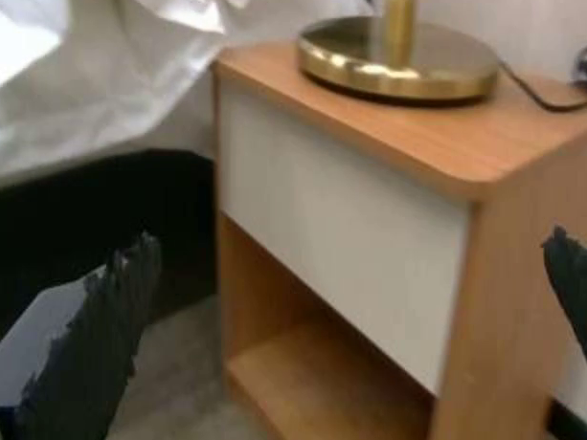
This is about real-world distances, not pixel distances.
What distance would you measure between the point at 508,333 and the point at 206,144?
458 millimetres

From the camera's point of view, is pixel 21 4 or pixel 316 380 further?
pixel 316 380

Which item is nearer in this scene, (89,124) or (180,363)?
(89,124)

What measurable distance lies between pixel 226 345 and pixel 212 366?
0.122 meters

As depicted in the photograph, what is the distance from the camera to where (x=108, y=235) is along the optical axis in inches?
26.88

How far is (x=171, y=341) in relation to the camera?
88.7cm

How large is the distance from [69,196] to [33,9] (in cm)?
22.9

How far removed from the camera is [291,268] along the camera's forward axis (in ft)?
1.773

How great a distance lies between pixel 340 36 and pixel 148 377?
0.559m

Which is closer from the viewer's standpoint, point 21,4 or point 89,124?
point 21,4

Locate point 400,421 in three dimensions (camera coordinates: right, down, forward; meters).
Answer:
(0.156, 0.221, 0.658)

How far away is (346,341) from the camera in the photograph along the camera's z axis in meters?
0.786

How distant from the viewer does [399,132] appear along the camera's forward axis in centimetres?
39.4

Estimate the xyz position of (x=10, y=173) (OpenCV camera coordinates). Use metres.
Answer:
(-0.301, -0.036, 0.506)

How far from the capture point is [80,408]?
8.7cm

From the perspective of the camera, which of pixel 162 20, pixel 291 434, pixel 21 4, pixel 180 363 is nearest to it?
pixel 21 4

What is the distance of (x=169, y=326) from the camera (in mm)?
918

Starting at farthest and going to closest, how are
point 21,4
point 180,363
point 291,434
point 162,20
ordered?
point 180,363
point 291,434
point 162,20
point 21,4

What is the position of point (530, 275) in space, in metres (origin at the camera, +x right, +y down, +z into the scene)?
(0.223, 0.040, 0.425)

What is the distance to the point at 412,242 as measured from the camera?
38.3 cm

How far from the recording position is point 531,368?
1.713 ft

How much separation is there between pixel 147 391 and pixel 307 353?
11.05 inches

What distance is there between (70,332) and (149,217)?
63.9 centimetres
